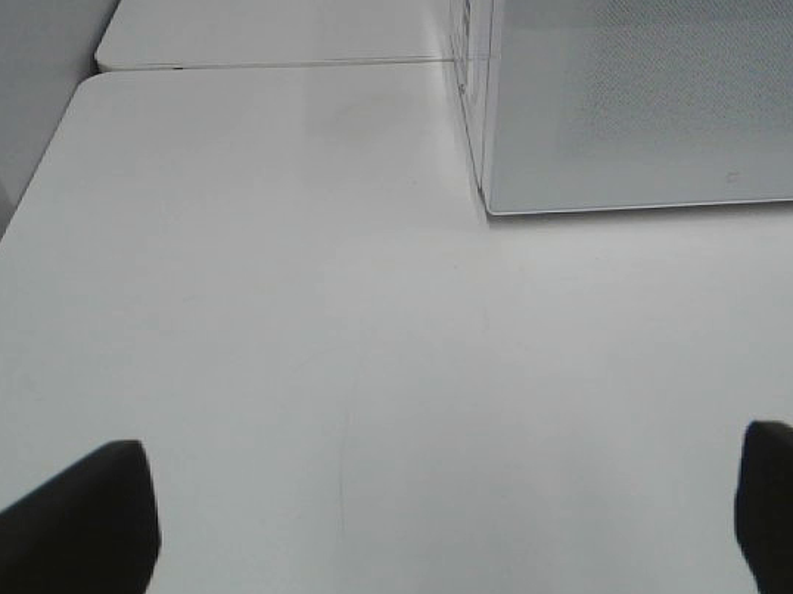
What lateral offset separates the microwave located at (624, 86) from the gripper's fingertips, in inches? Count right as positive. 4.9
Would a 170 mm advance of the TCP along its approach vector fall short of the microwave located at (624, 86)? Yes.
